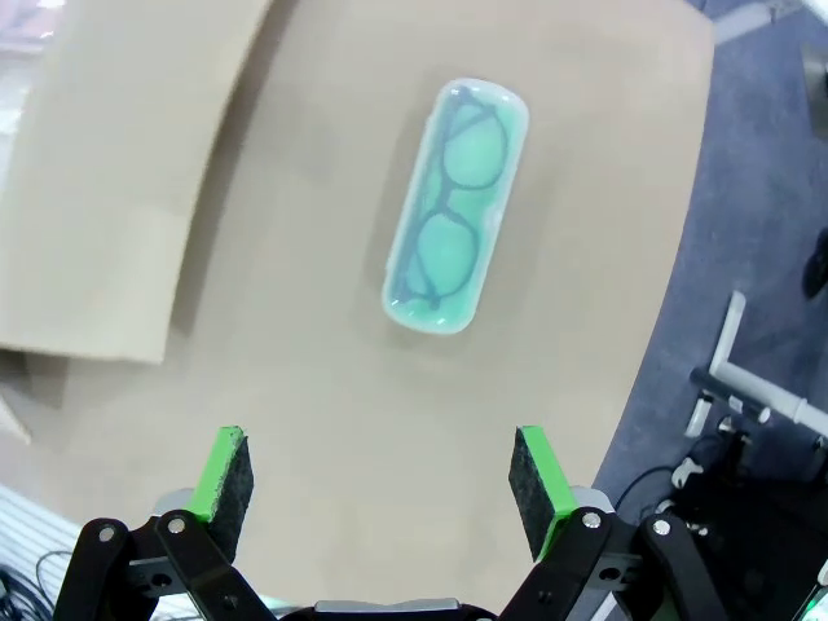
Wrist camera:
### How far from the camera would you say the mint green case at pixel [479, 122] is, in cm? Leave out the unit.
27.4

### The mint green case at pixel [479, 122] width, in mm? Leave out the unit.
62

